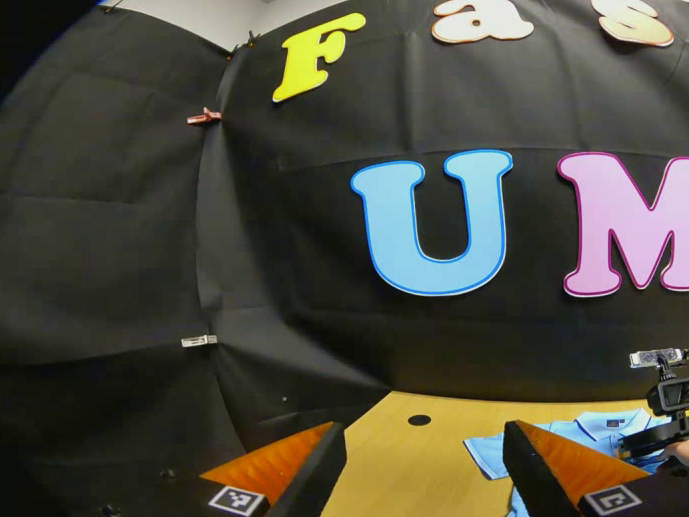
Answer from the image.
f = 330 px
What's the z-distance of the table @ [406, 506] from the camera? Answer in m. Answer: The camera is 0.363 m from the table @ [406, 506].
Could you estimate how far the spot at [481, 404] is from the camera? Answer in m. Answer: 0.653 m or so.
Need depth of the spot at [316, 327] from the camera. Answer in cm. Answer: I'd say 84.2 cm.
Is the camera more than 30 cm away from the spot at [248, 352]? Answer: yes
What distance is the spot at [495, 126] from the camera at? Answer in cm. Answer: Roughly 54.7 cm.
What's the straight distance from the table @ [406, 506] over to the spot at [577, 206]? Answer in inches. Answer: I'd say 27.3 in.
